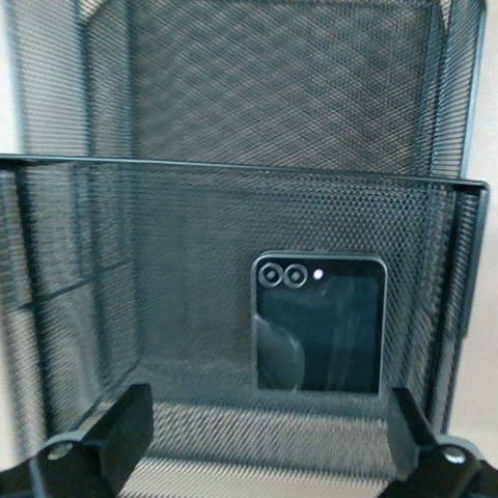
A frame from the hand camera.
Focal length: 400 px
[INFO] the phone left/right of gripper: Right.
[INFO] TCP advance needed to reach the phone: 5.3 cm.
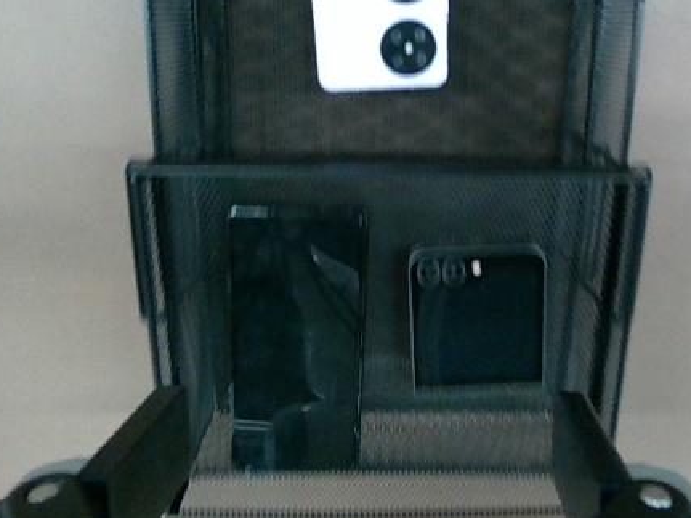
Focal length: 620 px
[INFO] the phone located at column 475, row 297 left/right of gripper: Right.
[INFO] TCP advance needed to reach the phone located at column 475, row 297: 15.5 cm.
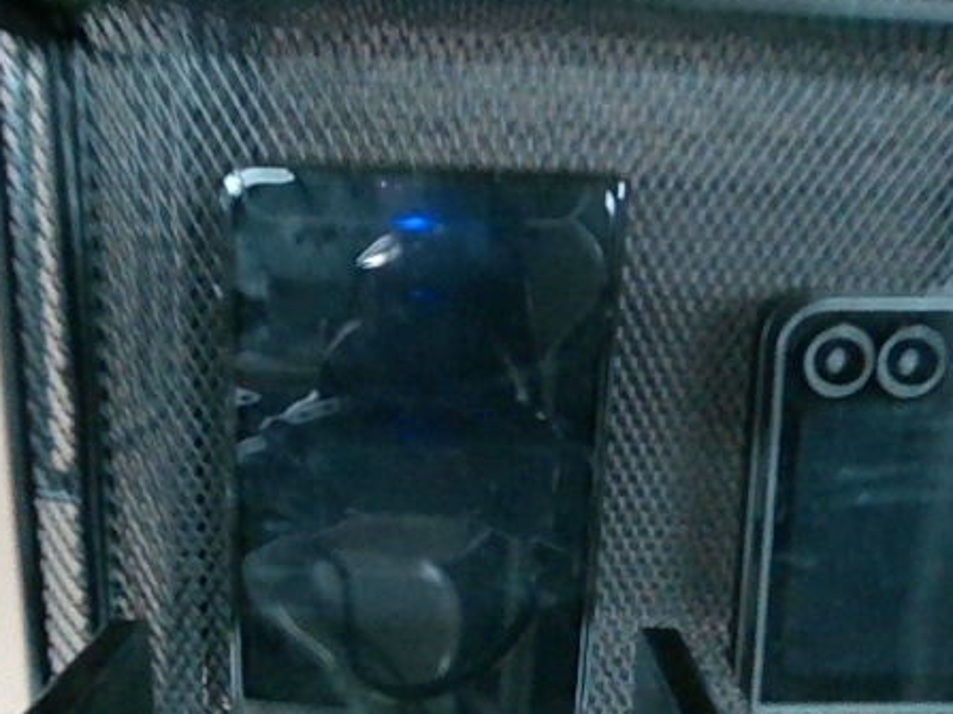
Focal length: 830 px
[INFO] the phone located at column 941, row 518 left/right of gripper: Right.
